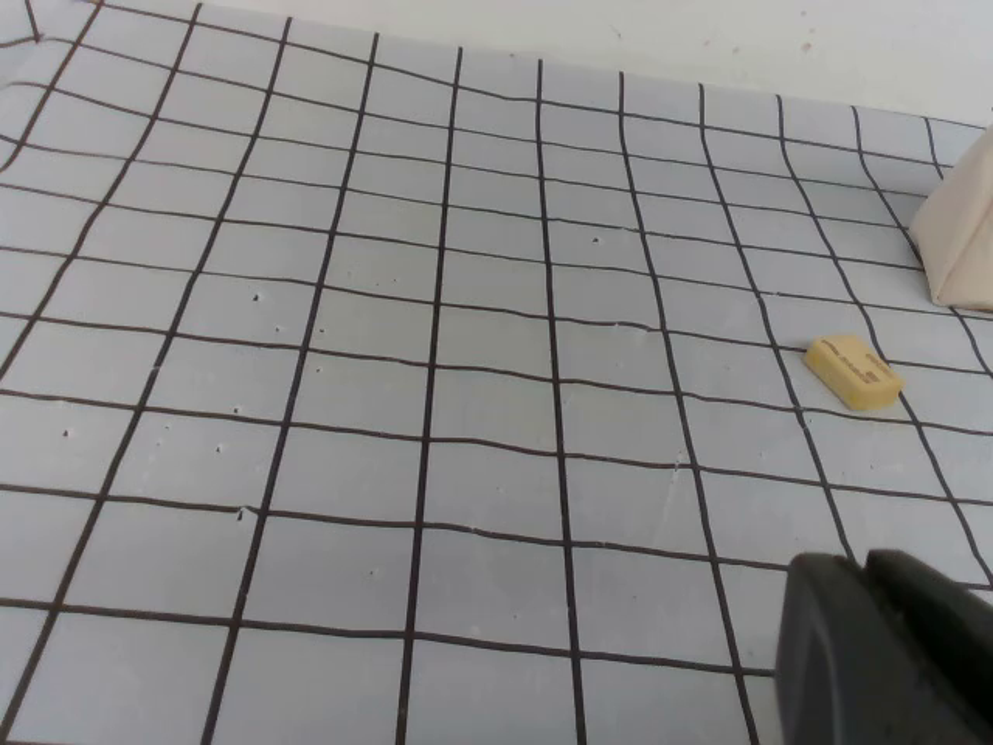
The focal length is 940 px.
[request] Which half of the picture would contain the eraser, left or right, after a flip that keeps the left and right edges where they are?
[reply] Right
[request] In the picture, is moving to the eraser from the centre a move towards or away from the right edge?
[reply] Towards
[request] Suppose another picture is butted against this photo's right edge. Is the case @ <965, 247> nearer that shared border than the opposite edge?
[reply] Yes
